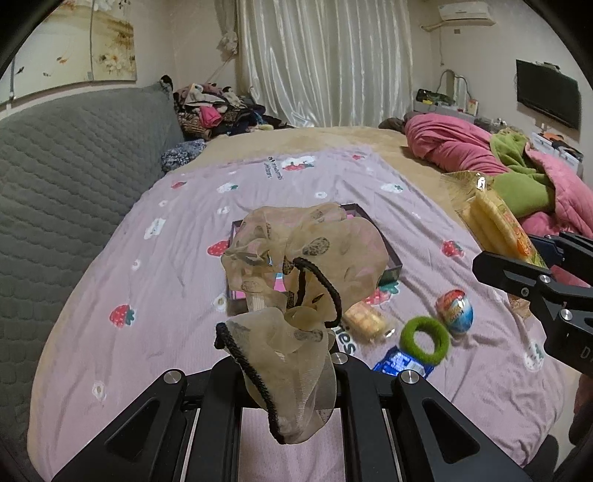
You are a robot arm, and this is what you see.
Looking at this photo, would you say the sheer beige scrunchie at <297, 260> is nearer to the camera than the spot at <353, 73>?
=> yep
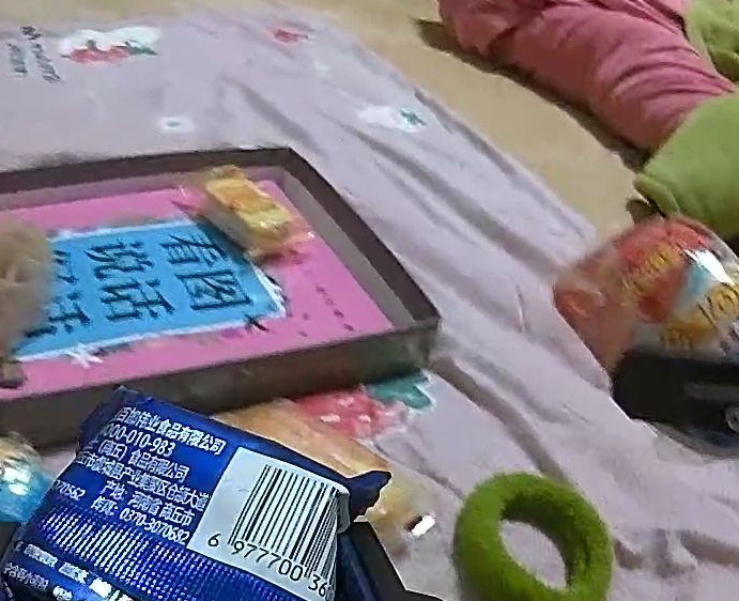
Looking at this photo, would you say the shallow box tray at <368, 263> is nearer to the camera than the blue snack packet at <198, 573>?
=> nope
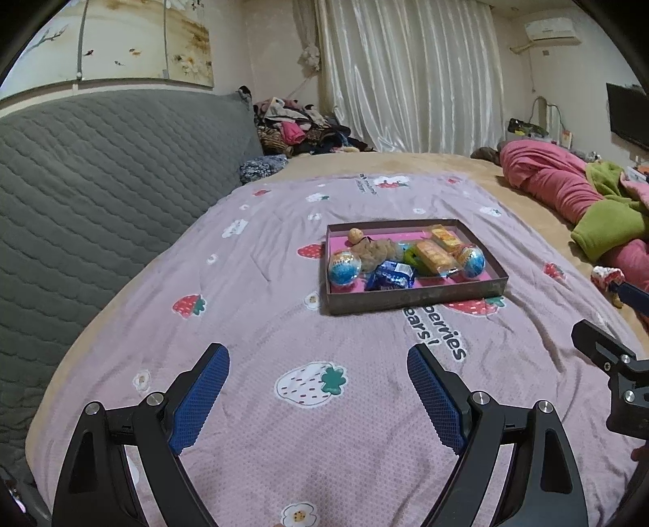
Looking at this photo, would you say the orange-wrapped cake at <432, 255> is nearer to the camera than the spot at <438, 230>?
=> yep
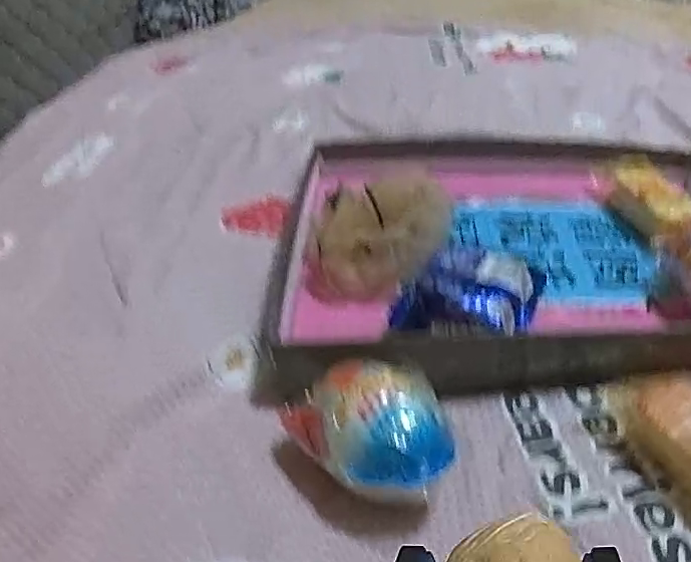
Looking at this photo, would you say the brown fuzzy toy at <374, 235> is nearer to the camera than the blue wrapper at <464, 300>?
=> nope
